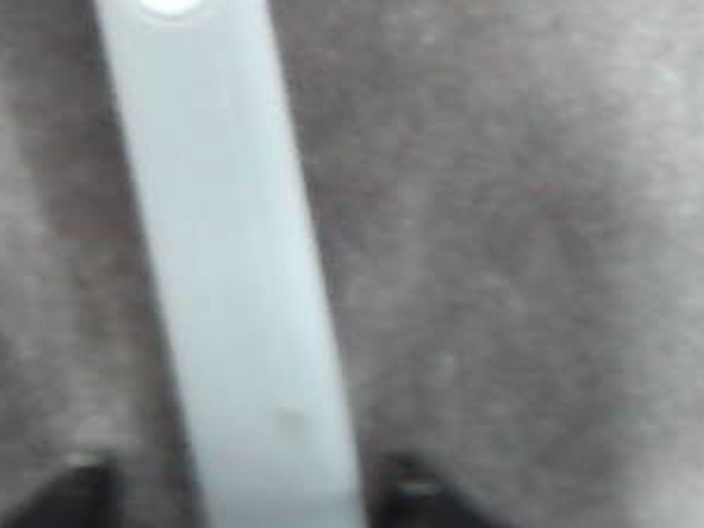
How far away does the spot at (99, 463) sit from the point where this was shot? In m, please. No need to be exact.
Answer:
0.13 m
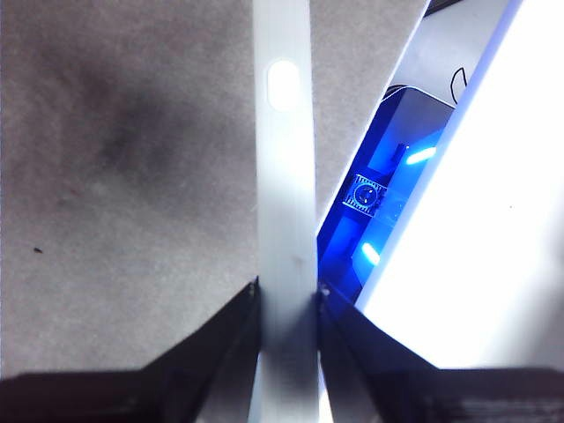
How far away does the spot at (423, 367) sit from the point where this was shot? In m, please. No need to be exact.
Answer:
0.08 m
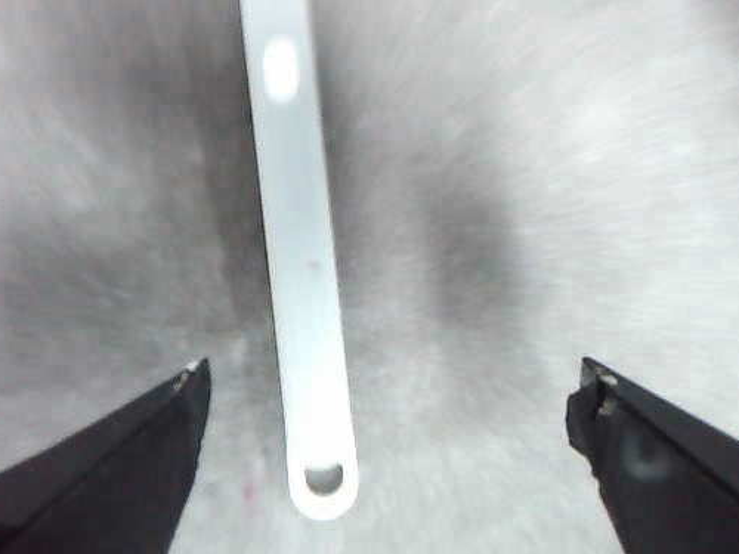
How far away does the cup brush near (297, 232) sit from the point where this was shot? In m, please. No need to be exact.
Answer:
0.19 m
